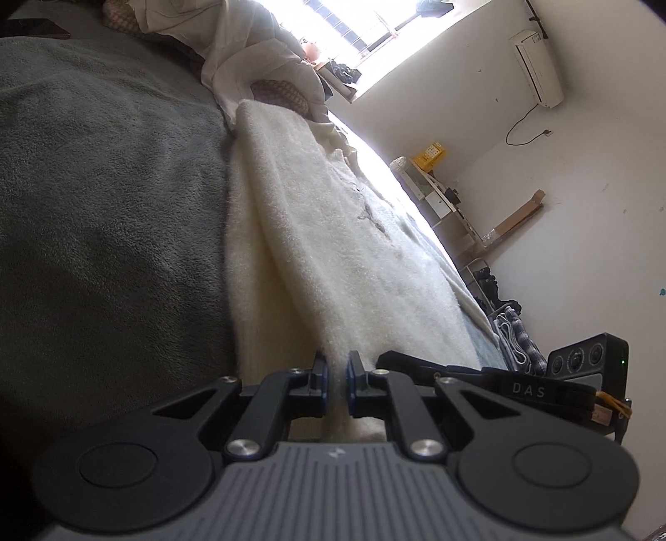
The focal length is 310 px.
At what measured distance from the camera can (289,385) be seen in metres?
0.100

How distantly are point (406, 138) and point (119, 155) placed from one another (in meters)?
2.616

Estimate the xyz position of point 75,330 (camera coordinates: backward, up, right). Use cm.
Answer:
(-10.0, -2.0, -11.5)

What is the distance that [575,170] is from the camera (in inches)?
72.51

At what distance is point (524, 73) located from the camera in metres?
1.998

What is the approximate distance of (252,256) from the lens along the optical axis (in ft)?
0.637

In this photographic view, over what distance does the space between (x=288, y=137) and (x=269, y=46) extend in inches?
10.68

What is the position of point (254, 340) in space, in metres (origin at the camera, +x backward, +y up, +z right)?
(-0.169, -0.031, -0.046)

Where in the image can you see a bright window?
(354, 25)

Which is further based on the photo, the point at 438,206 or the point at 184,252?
the point at 438,206

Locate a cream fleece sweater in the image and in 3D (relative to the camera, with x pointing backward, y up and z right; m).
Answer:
(333, 258), at (-0.268, 0.023, -0.003)

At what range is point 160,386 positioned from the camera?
125 mm

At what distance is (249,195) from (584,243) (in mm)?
2309

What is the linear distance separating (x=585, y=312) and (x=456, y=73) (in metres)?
2.100

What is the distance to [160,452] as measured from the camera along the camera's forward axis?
0.054 m

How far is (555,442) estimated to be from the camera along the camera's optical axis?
0.053 meters

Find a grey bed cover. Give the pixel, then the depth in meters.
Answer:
(104,199), 0.137 meters

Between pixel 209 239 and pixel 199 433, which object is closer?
pixel 199 433

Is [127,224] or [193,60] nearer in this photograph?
[127,224]

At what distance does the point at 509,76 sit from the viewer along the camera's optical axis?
2042 millimetres
